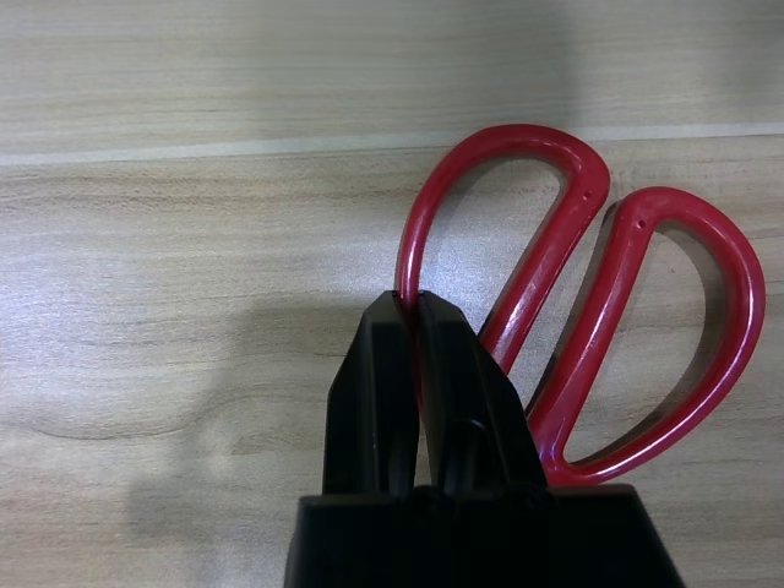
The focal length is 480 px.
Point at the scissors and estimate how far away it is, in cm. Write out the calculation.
Pixel: (551, 413)
Edges: (577, 319), (730, 389)
Apparent span = sqrt((730 - 577)^2 + (389 - 319)^2) = 168 px
Real span: about 4.5 cm
Distance = focal length * real span / apparent span = 480 * 4.5 / 168 = 12.9 cm
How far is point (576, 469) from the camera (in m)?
0.131
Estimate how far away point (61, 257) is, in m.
0.152
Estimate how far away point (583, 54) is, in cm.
15.1
